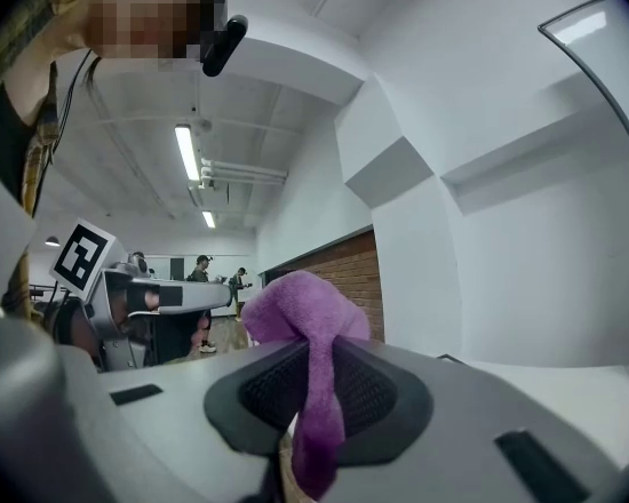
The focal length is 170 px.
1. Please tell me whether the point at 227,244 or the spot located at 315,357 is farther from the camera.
point at 227,244
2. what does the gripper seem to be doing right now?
holding a soft purple item
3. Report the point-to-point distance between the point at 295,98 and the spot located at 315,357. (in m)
2.35
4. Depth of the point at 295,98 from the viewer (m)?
1.59
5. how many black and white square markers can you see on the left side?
there is one black and white square marker.
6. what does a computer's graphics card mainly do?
it handles rendering images and video for the display.
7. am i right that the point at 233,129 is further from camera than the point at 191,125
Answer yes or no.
yes
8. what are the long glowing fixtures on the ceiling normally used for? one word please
lighting
